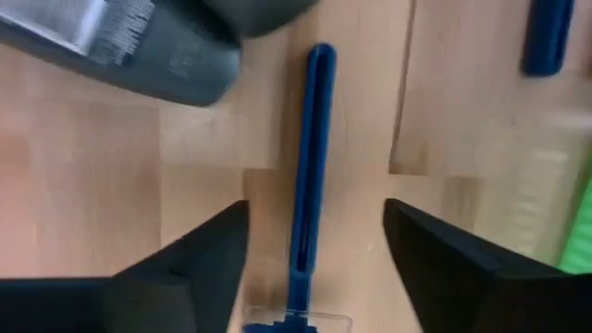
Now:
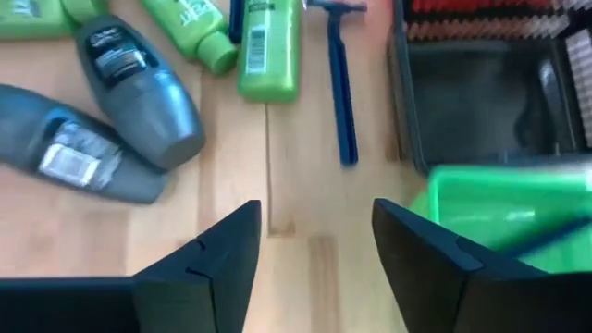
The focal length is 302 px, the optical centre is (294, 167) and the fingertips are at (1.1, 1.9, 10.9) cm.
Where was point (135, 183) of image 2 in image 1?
[180, 58]
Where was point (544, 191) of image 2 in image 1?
out of view
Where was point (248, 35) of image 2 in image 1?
out of view
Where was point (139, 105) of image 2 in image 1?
out of view
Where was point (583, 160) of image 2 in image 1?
out of view
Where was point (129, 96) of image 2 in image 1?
out of view
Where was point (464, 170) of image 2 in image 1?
out of view
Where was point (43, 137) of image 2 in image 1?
out of view
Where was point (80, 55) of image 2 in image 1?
out of view
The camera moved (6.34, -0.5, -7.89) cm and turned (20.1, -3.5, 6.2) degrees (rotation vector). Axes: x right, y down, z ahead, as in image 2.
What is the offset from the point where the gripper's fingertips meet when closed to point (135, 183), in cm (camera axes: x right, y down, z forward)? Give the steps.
Match in image 1: (180, 58)
Lens distortion: small
Corrected for the turn = (180, 58) rotated by (-20.1, 3.5, -6.2) degrees = (201, 180)
Shift in x = 201 - 135 = 66 px
Pixels from centre = 201 - 294 = -93 px
Depth = (focal length * move right - pixels from centre * move ahead) / shift = (302 * 6.34 - (-93) * (-7.89)) / 66 = (1914.68 - 733.77) / 66 = 1180.91 / 66 = 17.9 cm
Right of the camera = (x - centre x) * depth / focal length = (135 - 294) * 17.9 / 302 = -9.4 cm
Down from the camera = (y - centre y) * depth / focal length = (183 - 167) * 17.9 / 302 = 0.9 cm
From the fingertips = (right, down, depth) - fingertips = (-9.4, 0.9, 17.9) - (1.1, 1.9, 10.9) = (-10.5, -1.0, 7.0) cm
Between the fingers? no
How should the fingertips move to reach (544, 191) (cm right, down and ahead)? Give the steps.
Match in image 1: out of view, so can't triangulate
Estimated depth ≈ 15.2 cm
Right of the camera ≈ 12.8 cm
Down from the camera ≈ 1.2 cm
From the fingertips = (right, down, depth) - fingertips = (12.8, 1.2, 15.2) - (1.1, 1.9, 10.9) = (11.7, -0.7, 4.3) cm
Between the fingers? no
